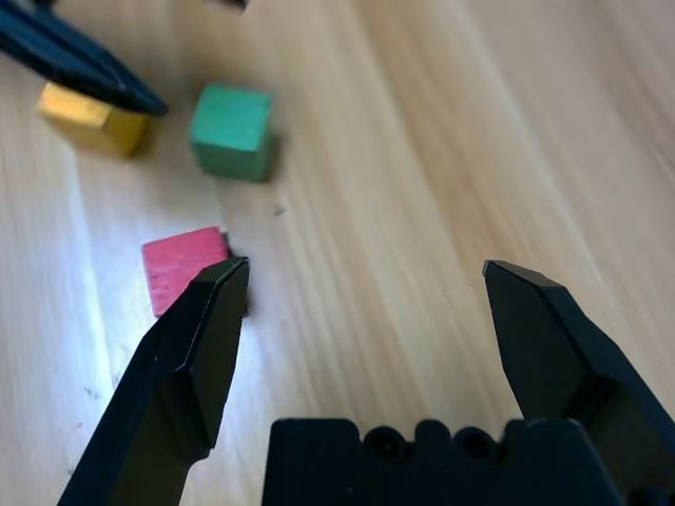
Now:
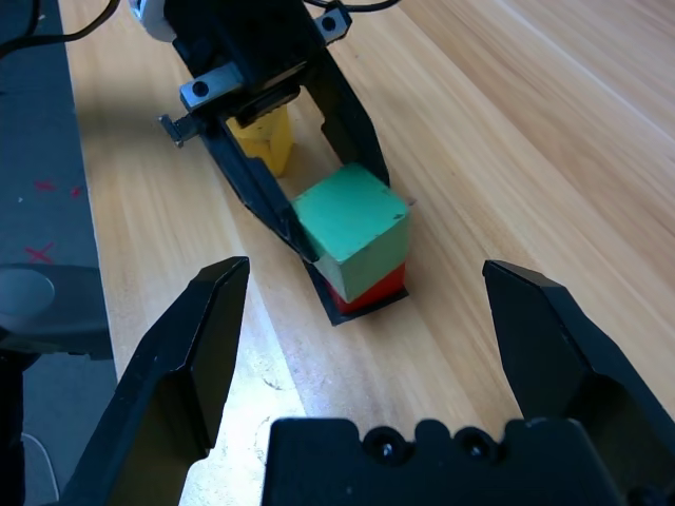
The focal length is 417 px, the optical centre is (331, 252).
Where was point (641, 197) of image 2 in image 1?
[506, 239]
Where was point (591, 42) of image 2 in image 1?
[519, 48]
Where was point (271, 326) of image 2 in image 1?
[109, 322]
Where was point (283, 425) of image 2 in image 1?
on the gripper
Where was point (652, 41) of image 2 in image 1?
[577, 61]
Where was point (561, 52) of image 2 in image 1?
[487, 53]
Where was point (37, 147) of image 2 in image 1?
out of view
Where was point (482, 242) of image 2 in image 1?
[341, 262]
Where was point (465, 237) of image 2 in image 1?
[327, 254]
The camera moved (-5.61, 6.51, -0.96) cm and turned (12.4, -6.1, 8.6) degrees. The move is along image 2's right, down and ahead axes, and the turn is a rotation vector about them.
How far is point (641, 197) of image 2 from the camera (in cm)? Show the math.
Match in image 1: (506, 239)
Lens distortion: small
With the camera's turn undone = (506, 239) rotated by (-12.4, 6.1, -8.6) degrees = (566, 300)
Disparity in y = 300 - 197 = 103 px
Pixels from centre = 300 - 252 = 48 px
Depth = (focal length · move down - pixels from centre · move ahead) / disparity = (417 · 6.51 - 48 · (-0.96)) / 103 = (2714.67 - (-46.08)) / 103 = 2760.75 / 103 = 26.8 cm
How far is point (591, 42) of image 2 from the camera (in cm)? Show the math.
Match in image 1: (519, 48)
Lens distortion: small
With the camera's turn undone = (519, 48) rotated by (-12.4, 6.1, -8.6) degrees = (531, 116)
Disparity in y = 116 - 42 = 74 px
Pixels from centre = 116 - 252 = -136 px
Depth = (focal length · move down - pixels from centre · move ahead) / disparity = (417 · 6.51 - (-136) · (-0.96)) / 74 = (2714.67 - 130.56) / 74 = 2584.11 / 74 = 34.9 cm
